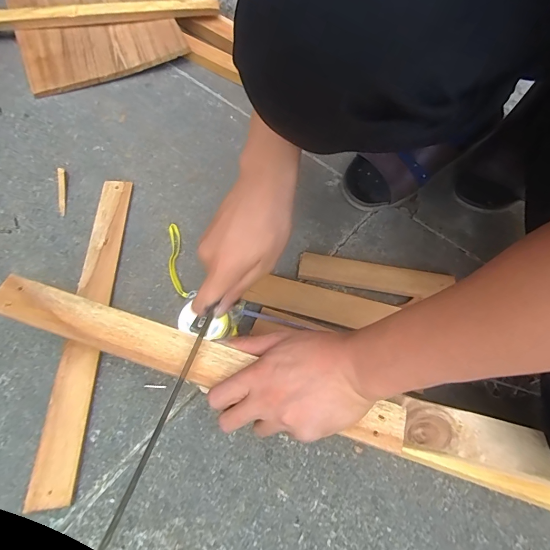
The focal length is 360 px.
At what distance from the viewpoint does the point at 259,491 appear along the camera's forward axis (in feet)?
1.158

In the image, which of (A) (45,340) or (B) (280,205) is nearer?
(B) (280,205)

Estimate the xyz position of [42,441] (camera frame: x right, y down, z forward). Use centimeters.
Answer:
(-23.2, 16.6, 35.7)

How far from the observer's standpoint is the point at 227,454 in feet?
1.201

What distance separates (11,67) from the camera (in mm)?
685

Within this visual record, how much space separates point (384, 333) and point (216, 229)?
17.1 centimetres

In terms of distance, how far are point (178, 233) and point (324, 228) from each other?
20.7 cm

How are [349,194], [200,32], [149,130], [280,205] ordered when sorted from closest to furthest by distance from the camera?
[280,205]
[349,194]
[149,130]
[200,32]

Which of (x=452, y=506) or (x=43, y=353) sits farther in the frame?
(x=43, y=353)

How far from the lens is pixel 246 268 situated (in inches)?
12.71

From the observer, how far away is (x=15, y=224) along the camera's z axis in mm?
498

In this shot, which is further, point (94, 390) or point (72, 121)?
point (72, 121)

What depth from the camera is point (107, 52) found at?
26.32 inches

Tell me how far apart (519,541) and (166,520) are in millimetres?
339

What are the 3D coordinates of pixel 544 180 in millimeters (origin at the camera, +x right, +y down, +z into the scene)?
(321, -112, 425)

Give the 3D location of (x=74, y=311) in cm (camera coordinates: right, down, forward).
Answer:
(-19.2, 3.5, 34.3)

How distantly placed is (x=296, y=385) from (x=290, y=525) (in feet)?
0.521

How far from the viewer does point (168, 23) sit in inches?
27.40

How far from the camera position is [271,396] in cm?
28.8

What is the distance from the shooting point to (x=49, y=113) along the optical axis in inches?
23.95

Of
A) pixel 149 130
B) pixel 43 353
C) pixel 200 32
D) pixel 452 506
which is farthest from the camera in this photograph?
pixel 200 32

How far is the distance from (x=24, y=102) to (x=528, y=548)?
0.926m

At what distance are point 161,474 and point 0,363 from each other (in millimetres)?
229
